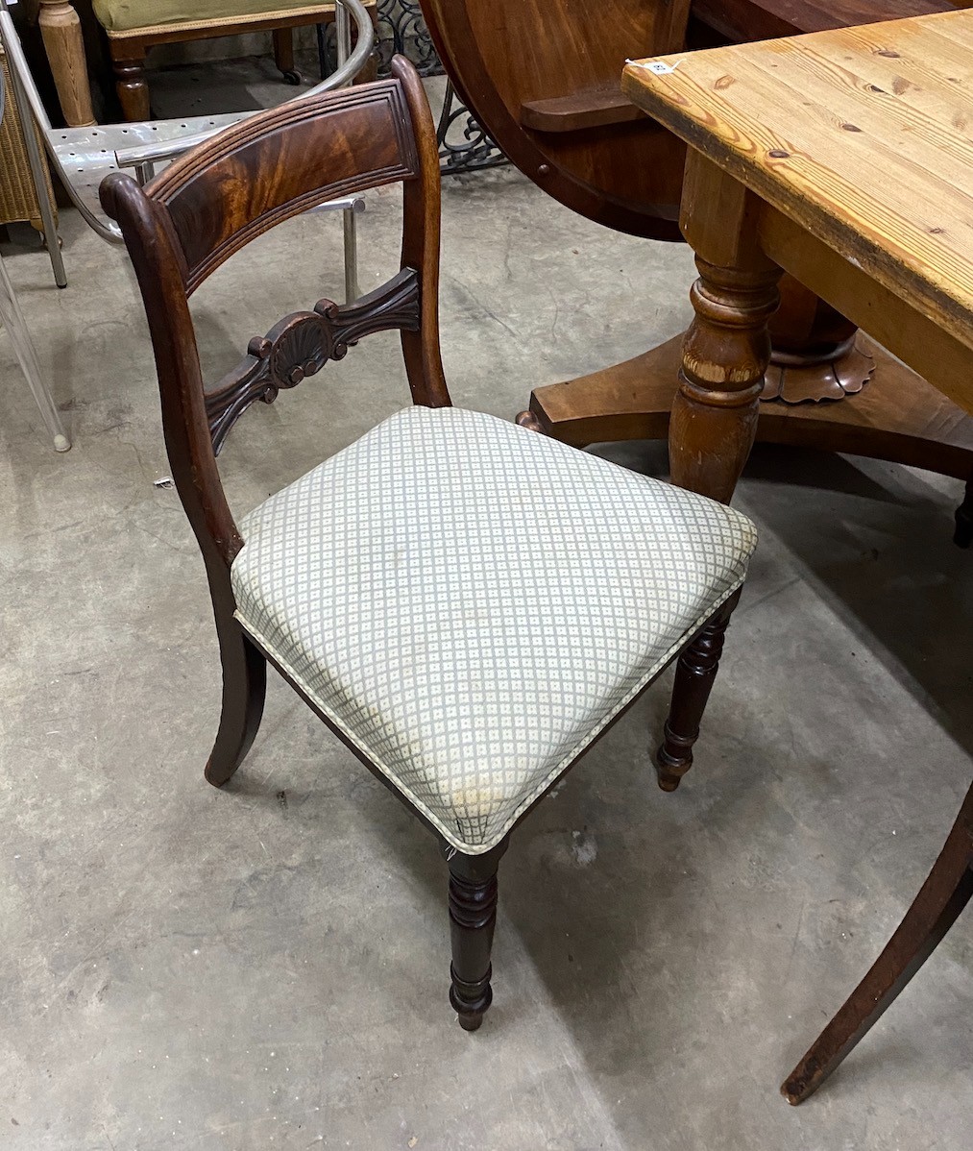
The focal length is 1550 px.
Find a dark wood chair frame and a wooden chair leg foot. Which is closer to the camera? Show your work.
Dark wood chair frame: pixel (295, 354), depth ≈ 158.8 cm
Wooden chair leg foot: pixel (691, 697), depth ≈ 183.3 cm
Compare the depths: 158.8 < 183.3
Closer: dark wood chair frame
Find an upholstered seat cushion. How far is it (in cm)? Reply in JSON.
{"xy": [476, 600], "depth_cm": 151.6}
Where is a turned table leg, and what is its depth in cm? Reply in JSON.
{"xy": [721, 332], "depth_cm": 165.8}
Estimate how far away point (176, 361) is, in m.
1.443
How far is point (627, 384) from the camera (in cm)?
237.5
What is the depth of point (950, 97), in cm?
152.9
